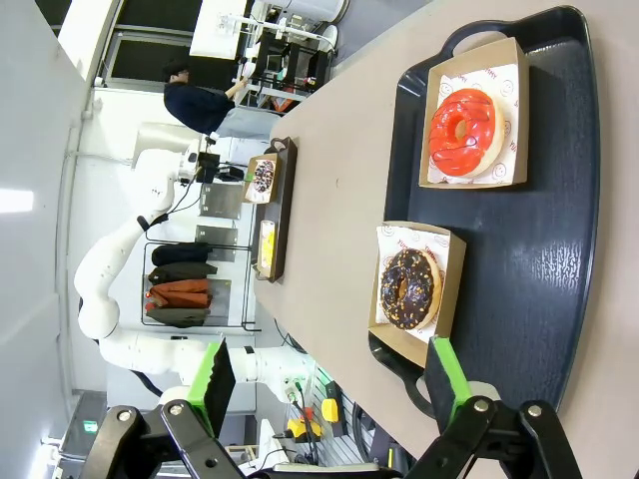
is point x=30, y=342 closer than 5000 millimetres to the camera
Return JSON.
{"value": true}
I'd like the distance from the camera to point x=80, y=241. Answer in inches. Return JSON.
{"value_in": 145.1}
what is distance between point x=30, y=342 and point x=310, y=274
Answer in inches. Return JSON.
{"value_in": 131.6}
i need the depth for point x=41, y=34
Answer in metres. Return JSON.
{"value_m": 1.953}
